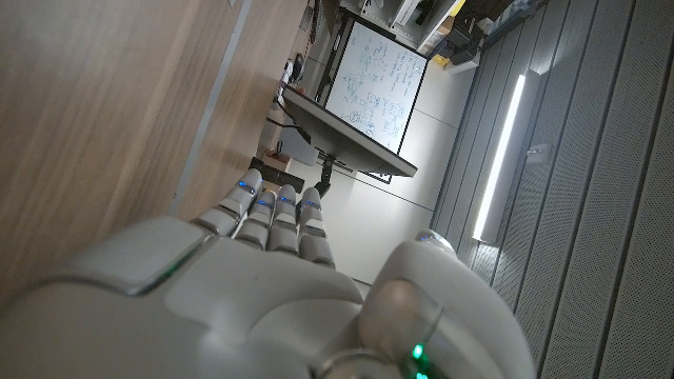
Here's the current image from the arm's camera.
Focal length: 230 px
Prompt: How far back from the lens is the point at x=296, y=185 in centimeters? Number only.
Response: 56.7

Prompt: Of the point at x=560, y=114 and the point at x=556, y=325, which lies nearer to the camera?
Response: point at x=556, y=325

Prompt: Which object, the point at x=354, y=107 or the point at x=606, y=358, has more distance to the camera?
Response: point at x=354, y=107

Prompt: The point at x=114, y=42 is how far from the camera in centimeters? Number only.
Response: 12.3

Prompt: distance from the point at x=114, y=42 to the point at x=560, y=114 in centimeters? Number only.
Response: 210.3

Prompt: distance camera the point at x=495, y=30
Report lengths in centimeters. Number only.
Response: 226.7

